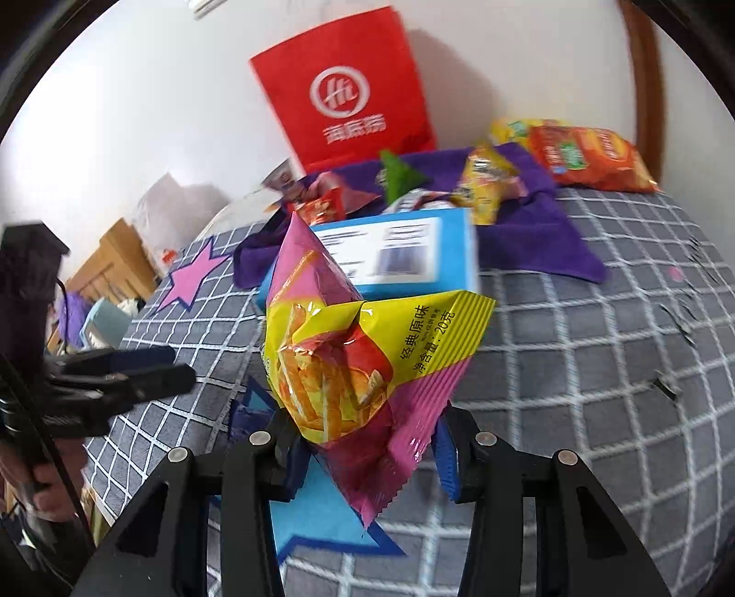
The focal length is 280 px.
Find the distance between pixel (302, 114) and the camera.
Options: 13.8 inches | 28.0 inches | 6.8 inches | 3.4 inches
13.8 inches
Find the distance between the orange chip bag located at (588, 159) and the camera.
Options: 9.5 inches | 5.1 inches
9.5 inches
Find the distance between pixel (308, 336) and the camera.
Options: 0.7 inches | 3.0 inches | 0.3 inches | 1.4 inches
3.0 inches
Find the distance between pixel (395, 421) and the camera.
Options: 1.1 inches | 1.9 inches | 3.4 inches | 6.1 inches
3.4 inches
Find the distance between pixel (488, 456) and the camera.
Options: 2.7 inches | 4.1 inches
2.7 inches
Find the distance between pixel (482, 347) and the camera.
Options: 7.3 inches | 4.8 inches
7.3 inches
